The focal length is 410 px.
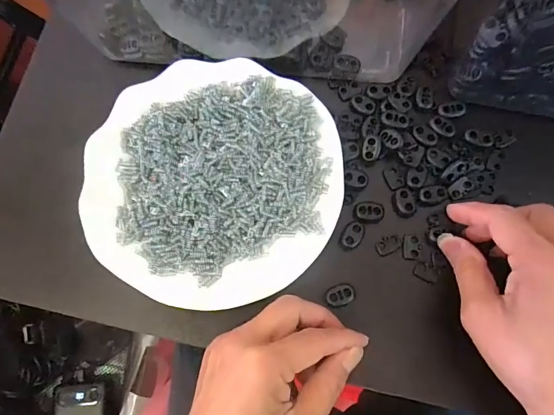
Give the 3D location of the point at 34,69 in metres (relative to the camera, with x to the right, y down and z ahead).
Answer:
(-0.211, -0.120, 0.351)

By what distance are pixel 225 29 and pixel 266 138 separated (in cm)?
9.9

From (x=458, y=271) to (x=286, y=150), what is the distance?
143mm

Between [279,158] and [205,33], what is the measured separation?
0.395ft

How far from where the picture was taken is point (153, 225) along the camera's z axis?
0.284 m

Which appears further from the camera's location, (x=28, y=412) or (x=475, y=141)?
(x=28, y=412)

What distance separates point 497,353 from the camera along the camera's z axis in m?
0.233

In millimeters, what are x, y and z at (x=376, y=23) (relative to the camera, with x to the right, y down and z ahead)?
(83, -153, 343)

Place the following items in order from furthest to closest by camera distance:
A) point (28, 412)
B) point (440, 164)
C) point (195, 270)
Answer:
point (28, 412) → point (440, 164) → point (195, 270)

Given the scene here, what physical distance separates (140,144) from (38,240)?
179 mm

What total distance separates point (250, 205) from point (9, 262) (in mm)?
238

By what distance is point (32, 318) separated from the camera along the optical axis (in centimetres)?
54.0

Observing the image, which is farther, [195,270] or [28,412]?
[28,412]

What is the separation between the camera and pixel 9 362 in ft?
1.761

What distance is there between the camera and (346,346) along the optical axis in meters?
0.254

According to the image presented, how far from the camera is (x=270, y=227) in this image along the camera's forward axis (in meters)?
0.288

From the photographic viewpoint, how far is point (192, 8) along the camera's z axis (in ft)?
1.075

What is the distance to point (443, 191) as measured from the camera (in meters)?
0.304

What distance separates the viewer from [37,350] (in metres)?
0.542

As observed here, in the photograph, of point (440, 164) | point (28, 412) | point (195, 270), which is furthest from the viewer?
point (28, 412)

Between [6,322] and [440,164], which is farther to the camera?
[6,322]

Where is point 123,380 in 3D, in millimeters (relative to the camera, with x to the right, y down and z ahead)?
(-212, 241, 556)

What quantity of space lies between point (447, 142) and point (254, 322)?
201 mm
